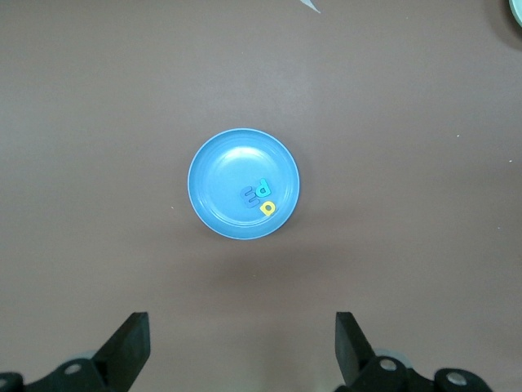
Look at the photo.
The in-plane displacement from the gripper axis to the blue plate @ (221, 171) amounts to 7 centimetres to the left and 8 centimetres up.
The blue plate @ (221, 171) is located 42 centimetres from the end effector's fingertips.
